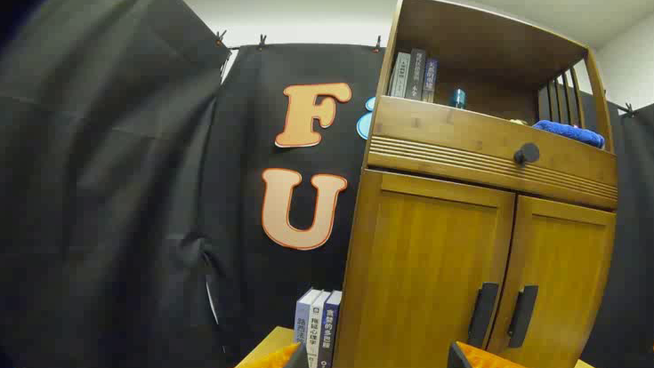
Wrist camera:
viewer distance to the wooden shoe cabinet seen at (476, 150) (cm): 44.5
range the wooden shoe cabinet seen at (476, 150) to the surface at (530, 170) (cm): 11.8
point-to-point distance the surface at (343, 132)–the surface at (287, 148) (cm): 21.8
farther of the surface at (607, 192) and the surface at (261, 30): surface at (261, 30)
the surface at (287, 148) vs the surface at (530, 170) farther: surface at (287, 148)
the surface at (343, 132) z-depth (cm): 104.1
